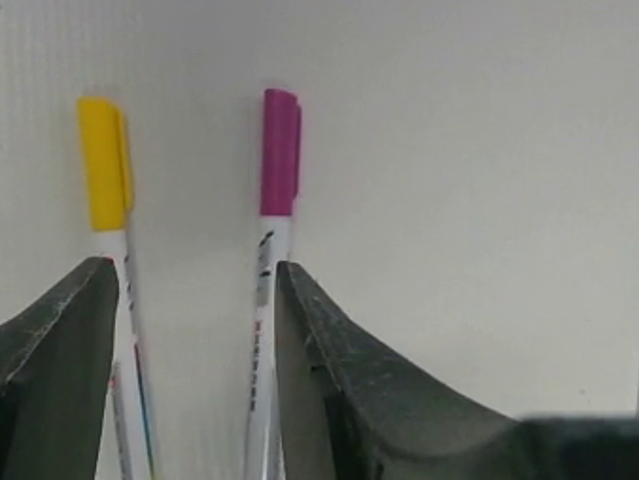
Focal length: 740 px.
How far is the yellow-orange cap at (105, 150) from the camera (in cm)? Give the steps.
Actual size ~ 4.1 cm
Edges: (100, 98), (114, 230)
Size in pixels = sqrt((114 - 100)**2 + (230 - 98)**2) = 133 px
Depth = focal length * actual size / size in pixels = 740 * 4.1 / 133 = 22.8 cm
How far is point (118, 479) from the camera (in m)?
0.234
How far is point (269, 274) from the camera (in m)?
0.241
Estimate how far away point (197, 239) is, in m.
0.244
